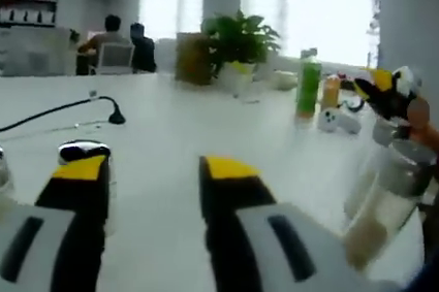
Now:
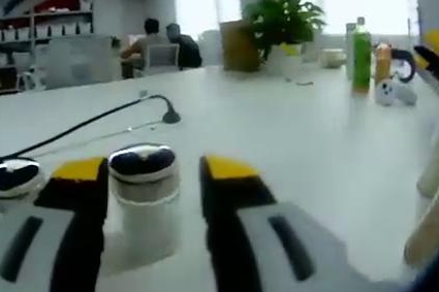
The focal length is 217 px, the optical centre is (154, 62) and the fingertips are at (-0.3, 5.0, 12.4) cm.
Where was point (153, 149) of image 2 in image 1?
[92, 145]
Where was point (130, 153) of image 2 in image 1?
[75, 147]
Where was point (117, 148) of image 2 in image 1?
[64, 141]
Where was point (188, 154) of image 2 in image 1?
[128, 154]
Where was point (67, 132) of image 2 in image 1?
[21, 122]
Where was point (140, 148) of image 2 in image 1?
[85, 144]
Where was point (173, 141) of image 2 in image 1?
[115, 141]
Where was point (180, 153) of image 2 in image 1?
[120, 152]
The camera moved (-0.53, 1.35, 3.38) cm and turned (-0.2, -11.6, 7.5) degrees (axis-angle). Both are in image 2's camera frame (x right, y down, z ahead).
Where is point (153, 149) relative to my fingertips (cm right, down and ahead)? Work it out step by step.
Same point in image 1: (92, 145)
Lens distortion: small
Corrected for the turn = (92, 145) rotated by (0.2, 11.6, -7.5) degrees = (148, 146)
Disparity in x = 148 - 153 = -5 px, too small to triangulate
Estimated depth ≈ 14.1 cm
Right of the camera ≈ -0.1 cm
Down from the camera ≈ 6.0 cm
From the fingertips = (right, down, depth) - fingertips = (-0.1, 6.0, 14.1) - (-0.3, 5.0, 12.4) = (0.2, 1.0, 1.7) cm
If I closed now, would that point be between the fingertips? no
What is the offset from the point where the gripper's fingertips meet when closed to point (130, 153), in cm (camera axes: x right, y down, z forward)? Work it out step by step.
Same point in image 1: (75, 147)
Lens distortion: too large to triangulate
Estimated depth ≈ 13.7 cm
Right of the camera ≈ -1.6 cm
Down from the camera ≈ 6.1 cm
From the fingertips = (right, down, depth) - fingertips = (-1.6, 6.1, 13.7) - (-0.3, 5.0, 12.4) = (-1.3, 1.1, 1.3) cm
If I closed now, would that point be between the fingertips? maybe
